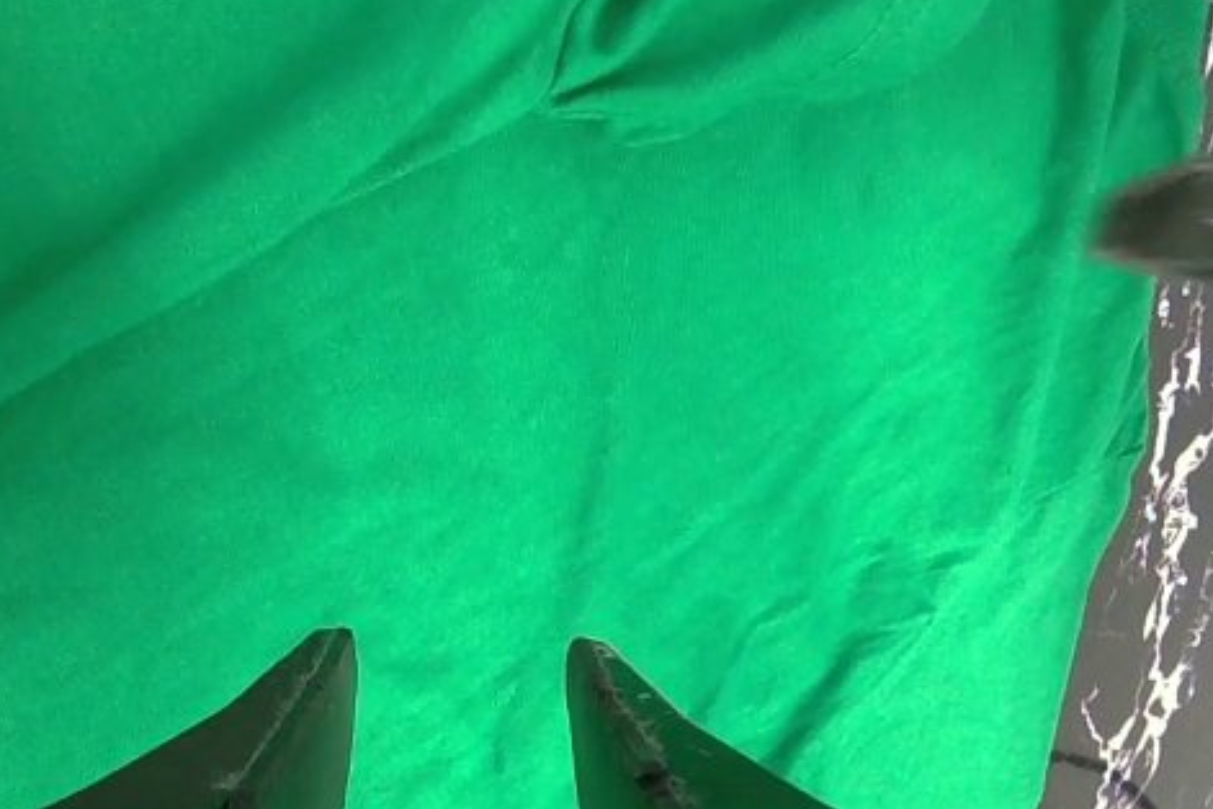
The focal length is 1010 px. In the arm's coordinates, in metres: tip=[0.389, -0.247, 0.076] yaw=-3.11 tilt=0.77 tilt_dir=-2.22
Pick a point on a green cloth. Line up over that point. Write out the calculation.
Green cloth: pixel (155, 292)
Where the gripper would land: (300, 549)
Gap right in the picture ~ -0.027 m
Gap up in the picture ~ 0.051 m
Picture right, in the arm's axes = (cos(yaw), sin(yaw)) = (cos(-3.11), sin(-3.11)) = (-1.000, -0.032)
Picture up, in the arm's axes = (-sin(yaw), cos(yaw)) = (0.032, -1.000)
Move = gap right * picture right + gap up * picture up = -0.027 * (-1.000, -0.032) + 0.051 * (0.032, -1.000) = (0.029, -0.050) m
New position = tip + move = (0.389, -0.247) + (0.029, -0.050) = (0.418, -0.297) m
Length of the move = sqrt(0.029**2 + (-0.050)**2) = 0.058 m
Lined up already (within 0.02 m)? 0.058 >= 0.02, so no
